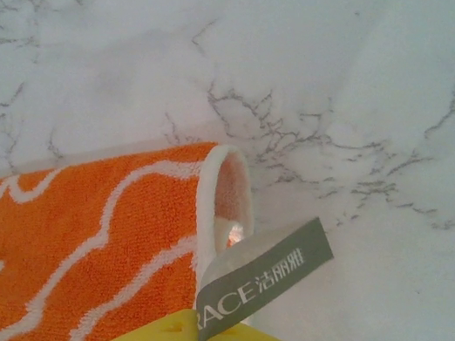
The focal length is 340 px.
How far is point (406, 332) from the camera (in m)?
0.121
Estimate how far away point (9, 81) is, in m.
0.216
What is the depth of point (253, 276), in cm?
7.1
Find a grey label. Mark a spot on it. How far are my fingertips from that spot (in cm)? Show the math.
Where the fingertips would meet: pixel (199, 329), depth ≈ 9.3 cm
Grey label: pixel (266, 282), depth ≈ 7.2 cm
Forward = object depth - fingertip depth = 7.2 - 9.3 = -2.1 cm
Right of the fingertips ≈ 1.4 cm
Down from the fingertips ≈ -1.8 cm
Total distance = √(forward² + right² + down²) = √((-2.1)² + 1.4² + (-1.8)²) = 3.1 cm
